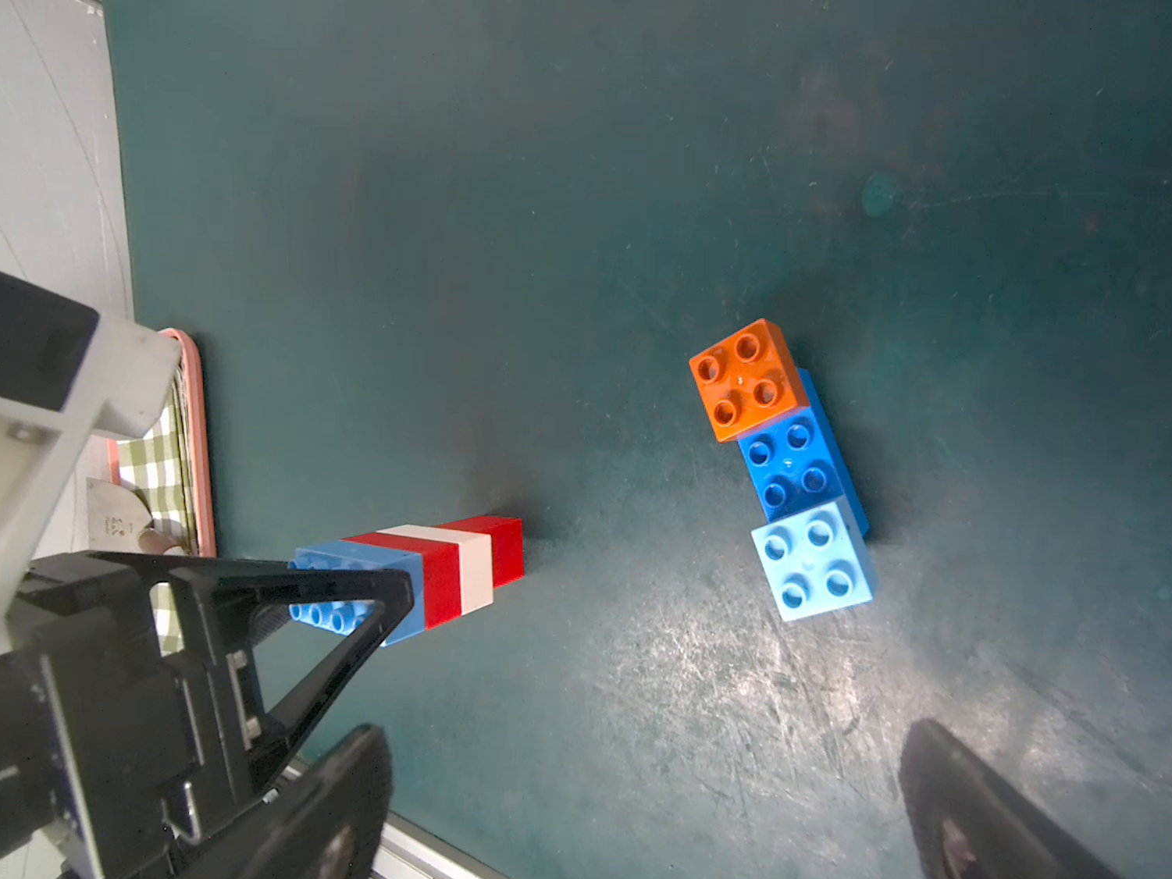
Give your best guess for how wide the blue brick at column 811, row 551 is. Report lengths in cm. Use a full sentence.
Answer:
The true width of the blue brick at column 811, row 551 is 3.4 cm.
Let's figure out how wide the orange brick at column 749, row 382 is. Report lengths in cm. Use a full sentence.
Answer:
The width of the orange brick at column 749, row 382 is 3.3 cm.
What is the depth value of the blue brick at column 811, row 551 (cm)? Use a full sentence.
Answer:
From the lens, the blue brick at column 811, row 551 is about 17.9 cm away.
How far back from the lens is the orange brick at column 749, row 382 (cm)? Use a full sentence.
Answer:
The orange brick at column 749, row 382 has a depth from the camera of 18.8 cm.
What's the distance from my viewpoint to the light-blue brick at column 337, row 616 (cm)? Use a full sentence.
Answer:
Along the camera's viewing axis, the light-blue brick at column 337, row 616 is 20.6 cm out.
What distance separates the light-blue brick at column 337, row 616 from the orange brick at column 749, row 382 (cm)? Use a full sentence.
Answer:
Between the light-blue brick at column 337, row 616 and the orange brick at column 749, row 382, the distance is 17.9 cm.
